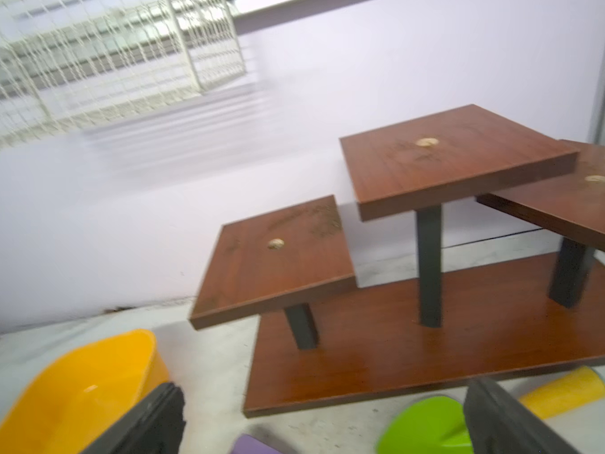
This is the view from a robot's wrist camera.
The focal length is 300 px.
Say the depth of the spot at pixel column 137, row 312.
A: 186 mm B: 106 mm C: 326 mm D: 572 mm
Answer:
D: 572 mm
How far away from the viewer does the spot at pixel column 305, row 254 sit?
A: 298 mm B: 792 mm C: 486 mm
Answer:
A: 298 mm
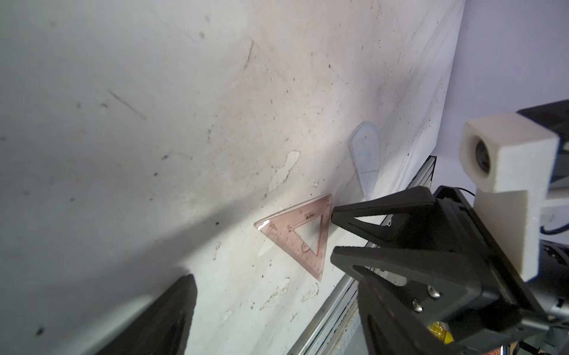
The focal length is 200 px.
Say the depth of the spot at pixel column 511, row 54.
A: 239 mm B: 437 mm C: 130 mm D: 71 mm
Answer:
B: 437 mm
How far away from the viewer does the spot at pixel column 474, row 35 sit?
A: 847 mm B: 463 mm
Answer:
B: 463 mm
